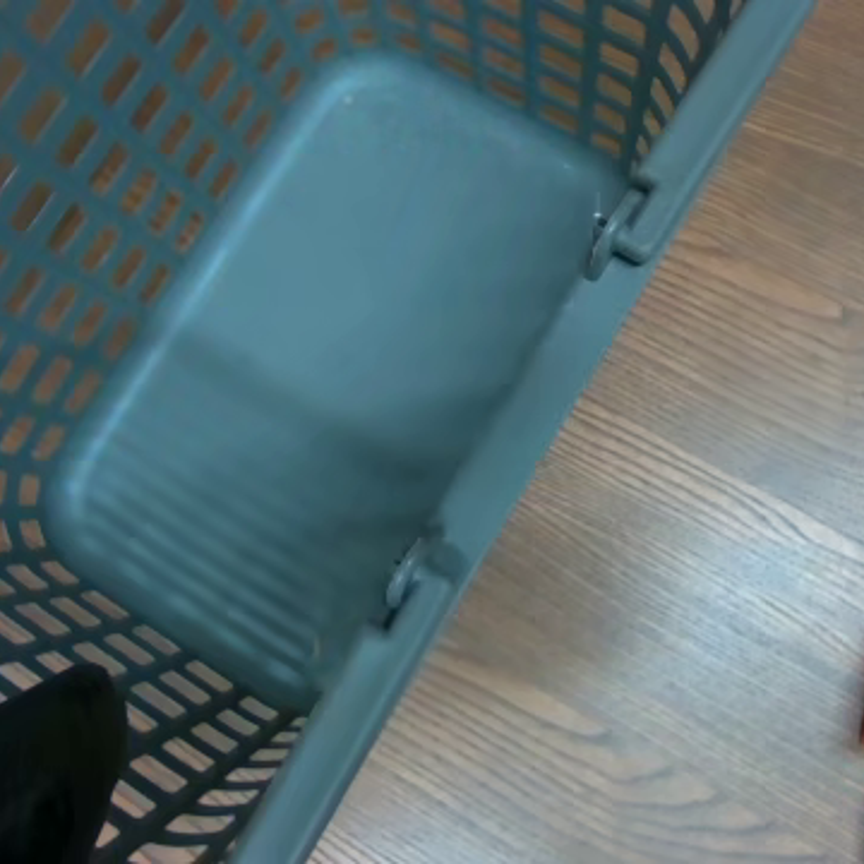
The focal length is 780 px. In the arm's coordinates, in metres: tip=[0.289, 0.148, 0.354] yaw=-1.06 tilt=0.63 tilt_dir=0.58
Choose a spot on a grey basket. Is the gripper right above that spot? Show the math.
Grey basket: at (212, 253)
Spot straight below the gripper: (564, 602)
Gap right in the image ≈ -0.210 m
Gap up in the image ≈ 0.202 m
Image right, in the arm's axes = (cos(yaw), sin(yaw)) = (cos(-1.06), sin(-1.06)) = (0.489, -0.872)
Image up, in the arm's axes = (-sin(yaw), cos(yaw)) = (0.872, 0.489)
Move = gap right × image right + gap up × image up = -0.210 × (0.489, -0.872) + 0.202 × (0.872, 0.489) = (0.073, 0.282) m
Goal = tip + move = (0.289, 0.148) + (0.073, 0.282) = (0.362, 0.430) m
Length of the move = √(0.073² + 0.282²) = 0.291 m
Lined up (within 0.02 m)? 0.291 ≥ 0.02, so no
